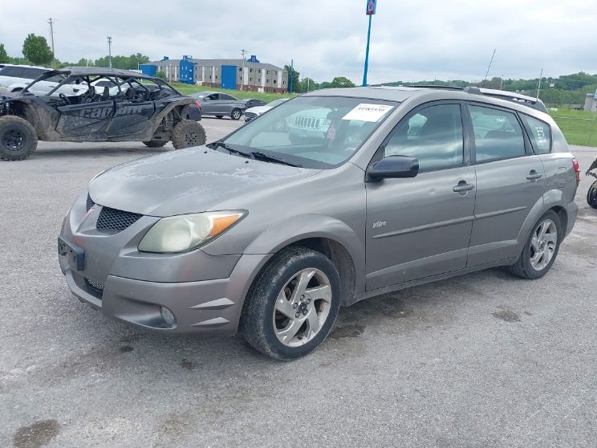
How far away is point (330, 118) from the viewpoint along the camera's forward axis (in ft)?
14.2

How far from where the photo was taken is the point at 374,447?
273 centimetres

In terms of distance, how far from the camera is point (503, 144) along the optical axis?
15.9ft

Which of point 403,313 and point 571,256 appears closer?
point 403,313

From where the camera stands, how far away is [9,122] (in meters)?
10.8

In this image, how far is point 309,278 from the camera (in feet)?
11.5

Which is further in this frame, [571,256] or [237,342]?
[571,256]

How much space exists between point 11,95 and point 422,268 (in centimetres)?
1025

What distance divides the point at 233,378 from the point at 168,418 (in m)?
0.51

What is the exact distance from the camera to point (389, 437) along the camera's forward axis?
9.21ft

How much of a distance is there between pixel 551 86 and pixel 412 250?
45237 millimetres

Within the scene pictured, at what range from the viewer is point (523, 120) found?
5154 mm

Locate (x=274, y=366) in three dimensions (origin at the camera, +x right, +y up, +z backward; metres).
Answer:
(-0.15, -0.87, -3.48)

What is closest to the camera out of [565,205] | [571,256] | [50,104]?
[565,205]

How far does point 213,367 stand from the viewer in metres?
3.45

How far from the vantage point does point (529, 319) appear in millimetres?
4442

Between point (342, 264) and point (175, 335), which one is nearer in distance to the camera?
point (175, 335)

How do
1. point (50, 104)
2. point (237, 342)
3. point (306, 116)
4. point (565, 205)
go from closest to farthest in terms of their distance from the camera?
point (237, 342) → point (306, 116) → point (565, 205) → point (50, 104)

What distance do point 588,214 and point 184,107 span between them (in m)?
8.73

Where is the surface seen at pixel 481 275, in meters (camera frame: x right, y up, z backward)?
(1.77, -0.50, -5.46)

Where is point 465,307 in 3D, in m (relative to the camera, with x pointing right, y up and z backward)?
(1.35, -0.68, -4.60)

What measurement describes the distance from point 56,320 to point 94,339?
425mm

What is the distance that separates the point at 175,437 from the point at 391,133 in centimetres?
241
